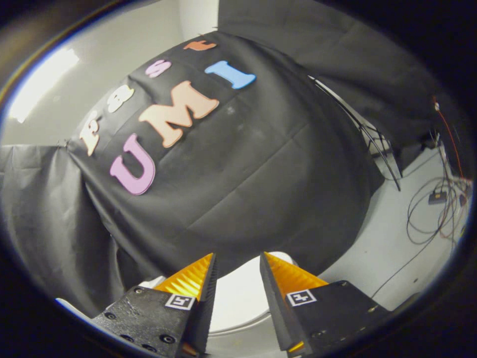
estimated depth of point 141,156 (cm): 73.1
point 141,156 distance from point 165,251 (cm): 57.4
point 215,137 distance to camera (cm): 69.3
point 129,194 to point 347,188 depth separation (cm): 11.1
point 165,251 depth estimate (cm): 65.6
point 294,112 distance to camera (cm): 64.6
